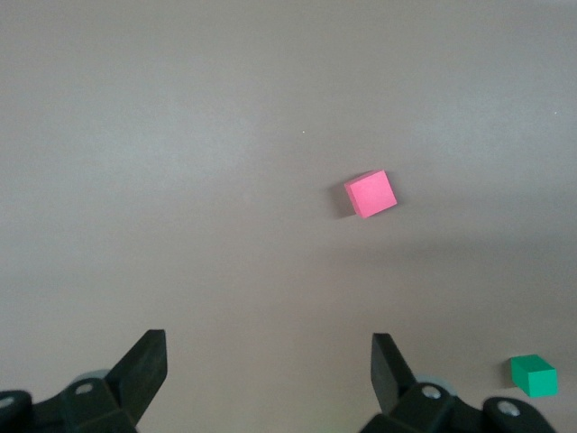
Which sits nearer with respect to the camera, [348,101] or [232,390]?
[348,101]

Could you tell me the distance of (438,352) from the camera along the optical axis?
65.8 centimetres

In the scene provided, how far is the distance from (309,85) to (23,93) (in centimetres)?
49.1

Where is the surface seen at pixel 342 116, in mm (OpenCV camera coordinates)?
(87, -177, 598)

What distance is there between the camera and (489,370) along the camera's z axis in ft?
2.174

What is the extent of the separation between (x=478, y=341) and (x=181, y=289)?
22.23 inches

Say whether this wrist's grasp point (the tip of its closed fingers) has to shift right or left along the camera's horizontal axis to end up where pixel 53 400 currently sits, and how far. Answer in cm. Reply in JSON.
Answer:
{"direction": "left", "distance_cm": 6.3}

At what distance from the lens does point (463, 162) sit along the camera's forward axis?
23.91 inches

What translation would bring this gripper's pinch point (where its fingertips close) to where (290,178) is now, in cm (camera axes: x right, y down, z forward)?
(0.9, -13.6, 44.9)

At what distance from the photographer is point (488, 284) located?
638 mm

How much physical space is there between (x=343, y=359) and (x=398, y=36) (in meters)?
0.582

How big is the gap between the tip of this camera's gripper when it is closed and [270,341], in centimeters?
52.1

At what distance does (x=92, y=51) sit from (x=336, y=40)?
413 millimetres

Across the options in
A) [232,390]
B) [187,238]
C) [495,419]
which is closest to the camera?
[495,419]

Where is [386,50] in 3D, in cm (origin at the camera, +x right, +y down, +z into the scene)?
(15.9, -28.3, 58.1)

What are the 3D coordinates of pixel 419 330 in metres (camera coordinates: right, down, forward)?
(0.241, 0.207, 0.652)

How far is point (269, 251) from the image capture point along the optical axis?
633 millimetres

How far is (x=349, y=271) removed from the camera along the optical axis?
0.637 metres

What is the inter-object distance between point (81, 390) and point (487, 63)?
0.695 meters

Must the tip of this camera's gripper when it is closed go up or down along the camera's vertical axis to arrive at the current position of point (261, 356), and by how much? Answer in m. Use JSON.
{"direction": "down", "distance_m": 0.197}

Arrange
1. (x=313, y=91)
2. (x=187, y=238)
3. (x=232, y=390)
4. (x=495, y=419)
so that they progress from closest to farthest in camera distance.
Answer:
(x=495, y=419), (x=313, y=91), (x=187, y=238), (x=232, y=390)

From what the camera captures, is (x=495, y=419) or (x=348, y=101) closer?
(x=495, y=419)

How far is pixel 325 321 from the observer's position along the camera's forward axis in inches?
25.63

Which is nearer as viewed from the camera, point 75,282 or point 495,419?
point 495,419

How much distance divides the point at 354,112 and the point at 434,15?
20.1cm

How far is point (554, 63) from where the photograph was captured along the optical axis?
58.2 centimetres

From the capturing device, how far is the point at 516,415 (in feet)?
0.302
